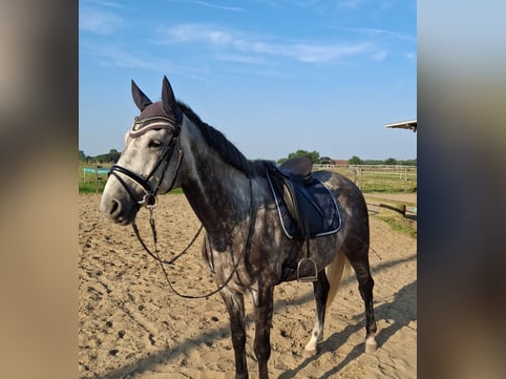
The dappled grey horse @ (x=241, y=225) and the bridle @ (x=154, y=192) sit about 0.69 metres from each other.
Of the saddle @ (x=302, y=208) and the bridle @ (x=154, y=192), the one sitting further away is the saddle.
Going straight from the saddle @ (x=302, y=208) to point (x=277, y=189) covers 0.25 metres.
